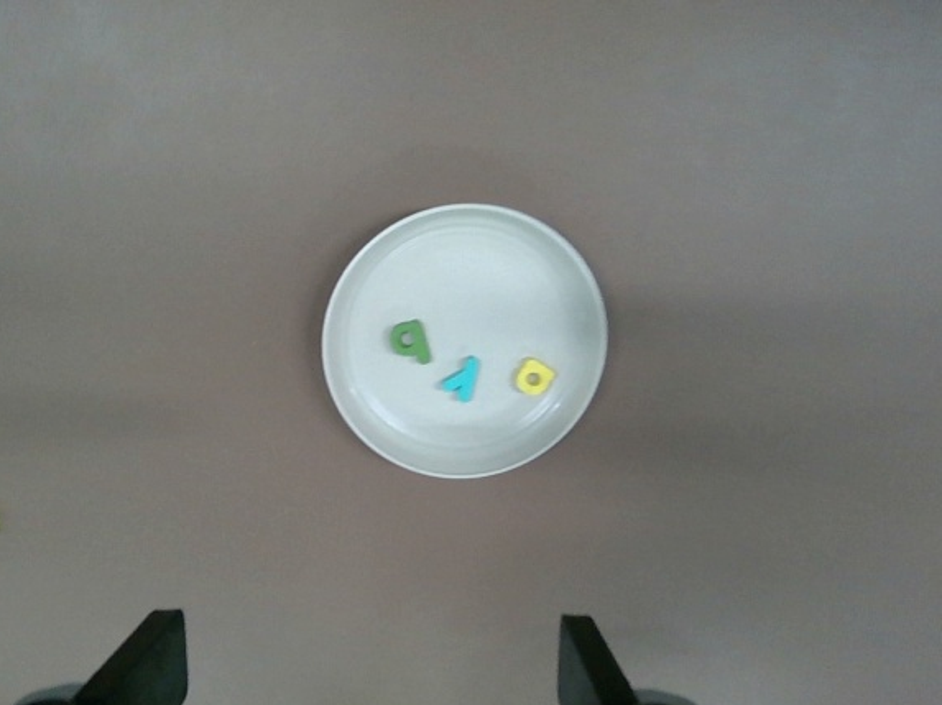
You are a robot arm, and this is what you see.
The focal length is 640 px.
- wrist camera: gripper needs up or down to point at the pale round plate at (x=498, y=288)? Format: JSON
- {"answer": "up"}
- In which lateral direction, left or right, does the pale round plate sit relative to the gripper? Format: JSON
- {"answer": "right"}
- Along the direction of approach, how far does the pale round plate lie ahead of the tips, in centimetres? Format: JSON
- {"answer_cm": 30.3}
